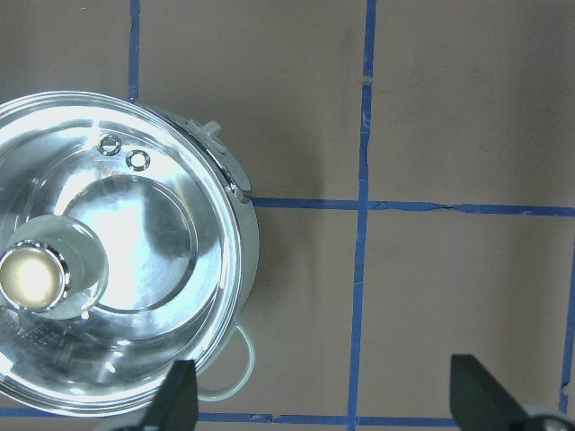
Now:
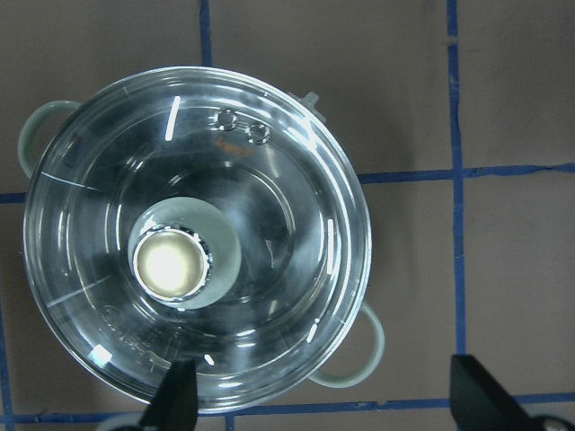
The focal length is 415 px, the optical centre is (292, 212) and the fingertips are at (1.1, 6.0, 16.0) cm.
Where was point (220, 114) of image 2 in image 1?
[102, 139]
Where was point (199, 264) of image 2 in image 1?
[58, 281]
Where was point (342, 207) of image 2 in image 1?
[225, 233]
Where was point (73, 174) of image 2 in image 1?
out of view
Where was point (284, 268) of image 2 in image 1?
[183, 284]
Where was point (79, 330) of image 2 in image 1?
out of view
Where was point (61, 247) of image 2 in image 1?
out of view
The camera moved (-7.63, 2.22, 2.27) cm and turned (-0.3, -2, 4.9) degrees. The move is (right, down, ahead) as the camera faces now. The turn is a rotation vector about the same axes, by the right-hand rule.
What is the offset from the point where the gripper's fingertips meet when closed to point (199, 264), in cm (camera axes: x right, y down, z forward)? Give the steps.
Match in image 1: (58, 281)
Lens distortion: small
With the camera's turn undone = (58, 281) rotated by (0.3, 2, -4.9) degrees = (83, 296)
Shift in x = 83 - 199 = -116 px
Pixels from centre = 83 - 292 = -209 px
Depth = (focal length × move right - pixels from centre × move ahead) / shift = (415 × (-7.63) - (-209) × 2.27) / (-116) = (-3166.45 - (-474.43)) / (-116) = -2692.02 / (-116) = 23.2 cm
Right of the camera = (x - centre x) × depth / focal length = (199 - 292) × 23.2 / 415 = -5.2 cm
Down from the camera = (y - centre y) × depth / focal length = (264 - 212) × 23.2 / 415 = 2.9 cm
From the fingertips = (right, down, depth) - fingertips = (-5.2, 2.9, 23.2) - (1.1, 6.0, 16.0) = (-6.3, -3.1, 7.2) cm
Between the fingers? no
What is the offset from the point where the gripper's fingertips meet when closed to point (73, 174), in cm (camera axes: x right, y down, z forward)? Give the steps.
Match in image 1: out of view, so can't triangulate
Estimated depth ≈ 29.9 cm
Right of the camera = (x - centre x) × depth / focal length = (73 - 292) × 29.9 / 415 = -15.8 cm
Down from the camera = (y - centre y) × depth / focal length = (174 - 212) × 29.9 / 415 = -2.7 cm
From the fingertips = (right, down, depth) - fingertips = (-15.8, -2.7, 29.9) - (1.1, 6.0, 16.0) = (-16.9, -8.7, 13.9) cm
Between the fingers? no
